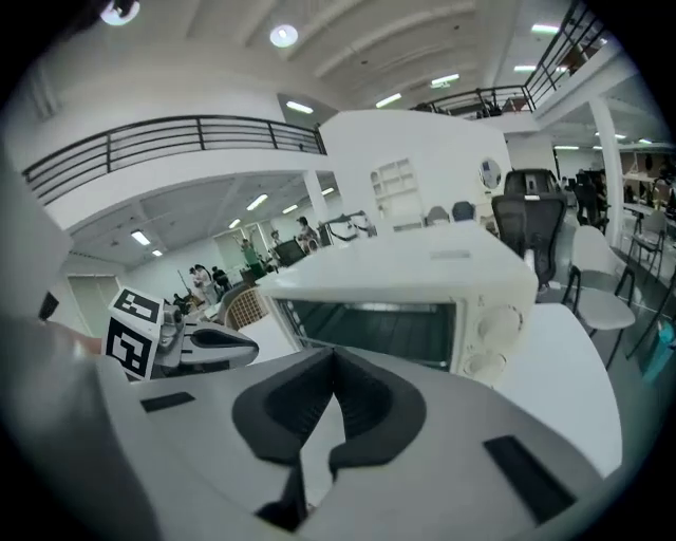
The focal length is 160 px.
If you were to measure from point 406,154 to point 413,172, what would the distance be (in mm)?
410

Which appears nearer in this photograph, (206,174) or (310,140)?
(206,174)

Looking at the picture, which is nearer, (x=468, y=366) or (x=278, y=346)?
(x=468, y=366)

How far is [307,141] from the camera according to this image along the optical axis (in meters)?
3.465

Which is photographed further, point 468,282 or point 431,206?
point 431,206

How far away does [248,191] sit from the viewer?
3482 millimetres

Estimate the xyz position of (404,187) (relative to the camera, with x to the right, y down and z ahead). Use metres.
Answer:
(1.443, -1.729, 3.068)

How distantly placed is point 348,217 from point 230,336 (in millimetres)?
3274

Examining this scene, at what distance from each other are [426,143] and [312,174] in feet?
8.319

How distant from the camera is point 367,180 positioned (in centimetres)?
340.0

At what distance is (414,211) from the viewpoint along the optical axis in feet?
10.411

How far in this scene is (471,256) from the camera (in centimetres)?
15.6

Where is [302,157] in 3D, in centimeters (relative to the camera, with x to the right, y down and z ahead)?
(-76.0, -244.8, 309.9)

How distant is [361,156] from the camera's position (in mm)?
3221

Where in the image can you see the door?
(375,329)

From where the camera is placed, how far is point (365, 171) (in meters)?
3.325

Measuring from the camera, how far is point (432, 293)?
14.4 cm

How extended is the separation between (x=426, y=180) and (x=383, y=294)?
3650 mm
